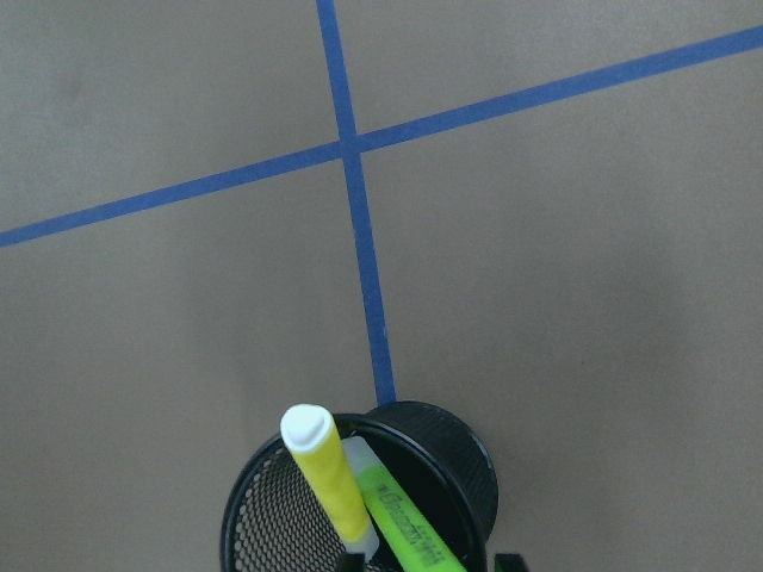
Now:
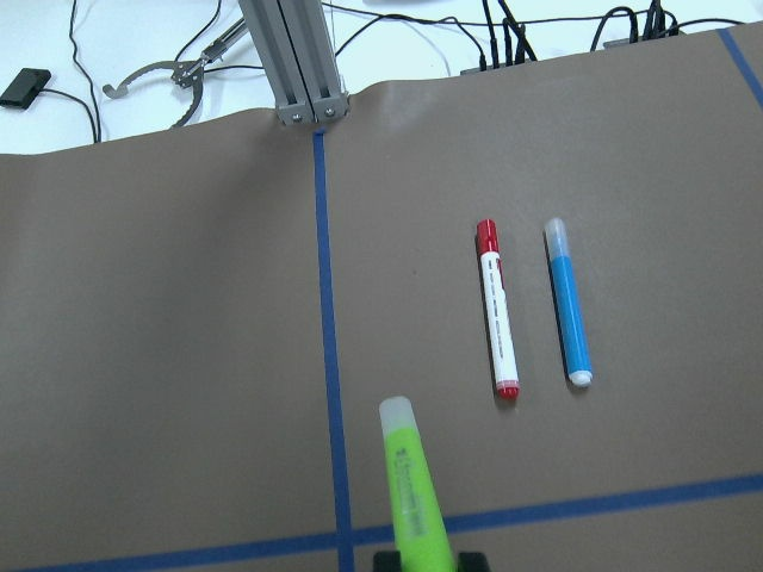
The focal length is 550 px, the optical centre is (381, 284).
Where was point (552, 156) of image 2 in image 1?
out of view
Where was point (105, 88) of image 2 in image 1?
out of view
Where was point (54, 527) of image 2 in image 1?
[41, 183]
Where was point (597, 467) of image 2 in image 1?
[680, 11]
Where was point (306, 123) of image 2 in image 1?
out of view
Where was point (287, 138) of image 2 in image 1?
out of view
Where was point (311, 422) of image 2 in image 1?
[299, 24]
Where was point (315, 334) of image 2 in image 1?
out of view
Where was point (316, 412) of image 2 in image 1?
[303, 11]
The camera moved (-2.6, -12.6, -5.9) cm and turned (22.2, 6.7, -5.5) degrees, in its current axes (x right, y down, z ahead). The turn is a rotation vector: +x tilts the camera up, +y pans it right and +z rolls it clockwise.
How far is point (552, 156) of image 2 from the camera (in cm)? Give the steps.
Same point in image 1: out of view, so can't triangulate
Estimated depth ≈ 48.7 cm
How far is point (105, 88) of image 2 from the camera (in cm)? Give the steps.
Same point in image 1: out of view, so can't triangulate
Estimated depth ≈ 78.8 cm
